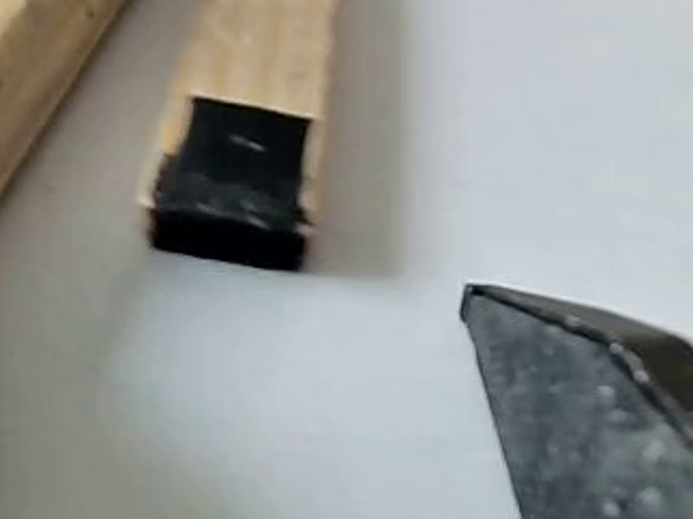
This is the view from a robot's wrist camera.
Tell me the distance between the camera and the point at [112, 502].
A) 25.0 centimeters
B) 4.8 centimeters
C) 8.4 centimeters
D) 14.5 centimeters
C
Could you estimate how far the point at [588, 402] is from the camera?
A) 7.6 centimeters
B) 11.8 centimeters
A
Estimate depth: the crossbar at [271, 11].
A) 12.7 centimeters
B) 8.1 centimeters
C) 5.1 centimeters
A
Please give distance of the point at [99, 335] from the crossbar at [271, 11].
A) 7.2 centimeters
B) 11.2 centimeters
A
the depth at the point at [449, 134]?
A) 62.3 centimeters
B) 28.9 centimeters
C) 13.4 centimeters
C
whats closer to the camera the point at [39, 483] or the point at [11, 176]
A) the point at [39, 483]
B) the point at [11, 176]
A
